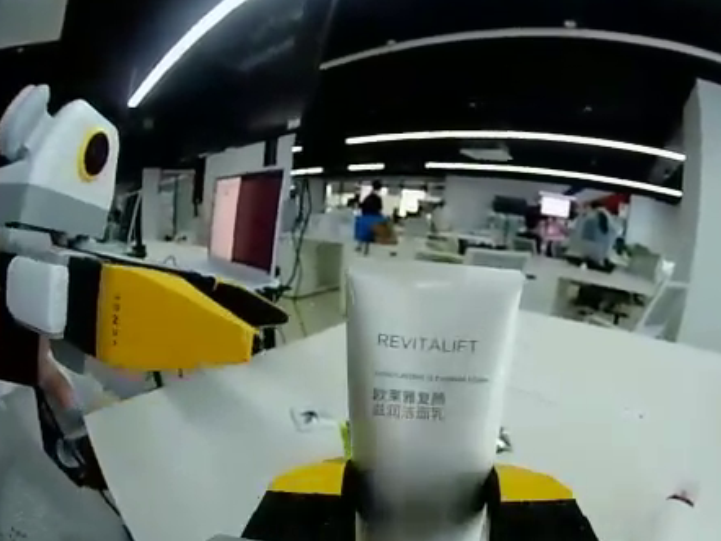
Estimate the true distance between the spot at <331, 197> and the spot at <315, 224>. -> Roughly 2.11m.
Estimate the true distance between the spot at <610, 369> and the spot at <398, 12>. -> Roughly 3.06m.
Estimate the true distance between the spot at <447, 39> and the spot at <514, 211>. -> Roughly 3.59m.
